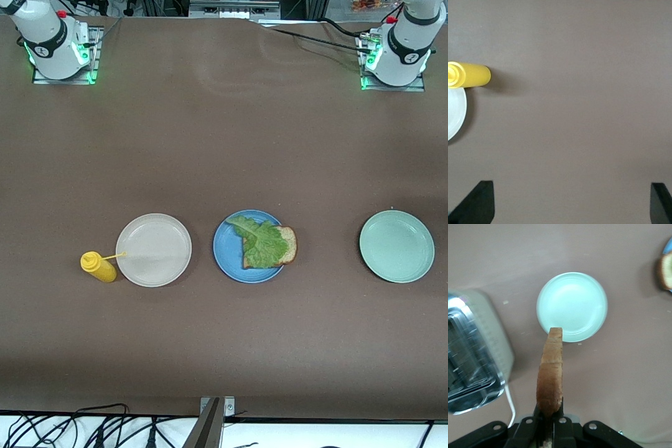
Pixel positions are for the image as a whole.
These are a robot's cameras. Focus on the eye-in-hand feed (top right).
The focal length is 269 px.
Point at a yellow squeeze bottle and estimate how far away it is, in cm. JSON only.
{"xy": [470, 74], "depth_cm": 49.3}
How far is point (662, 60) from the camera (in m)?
0.610
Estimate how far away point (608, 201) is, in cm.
62.3
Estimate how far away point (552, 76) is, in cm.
60.6
